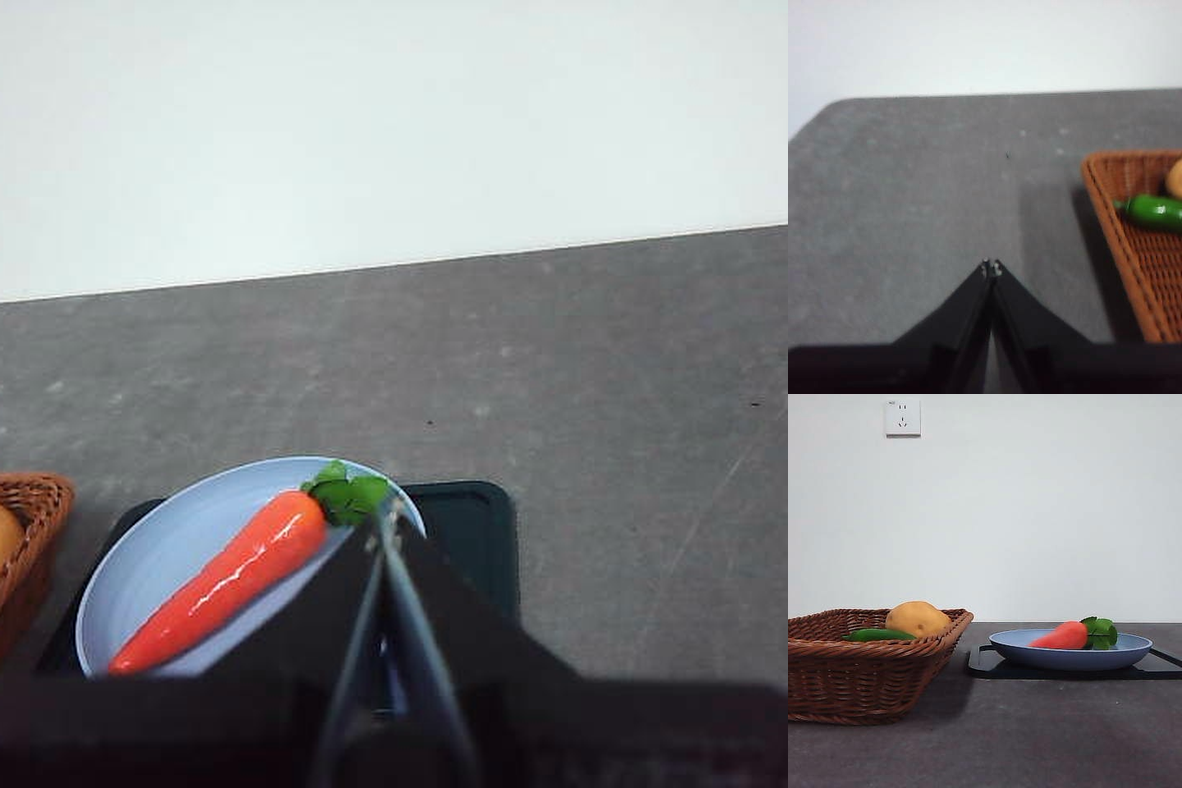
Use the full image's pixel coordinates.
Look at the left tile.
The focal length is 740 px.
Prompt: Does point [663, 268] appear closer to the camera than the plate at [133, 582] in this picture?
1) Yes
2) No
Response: 2

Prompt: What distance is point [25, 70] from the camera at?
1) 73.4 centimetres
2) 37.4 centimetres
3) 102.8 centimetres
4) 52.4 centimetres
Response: 1

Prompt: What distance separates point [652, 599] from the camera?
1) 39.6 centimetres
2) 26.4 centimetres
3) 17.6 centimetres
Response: 1

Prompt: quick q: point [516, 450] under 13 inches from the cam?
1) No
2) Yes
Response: 1

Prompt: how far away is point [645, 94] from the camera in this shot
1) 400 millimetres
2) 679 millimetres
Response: 2

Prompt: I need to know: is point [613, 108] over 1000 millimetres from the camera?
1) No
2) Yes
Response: 1

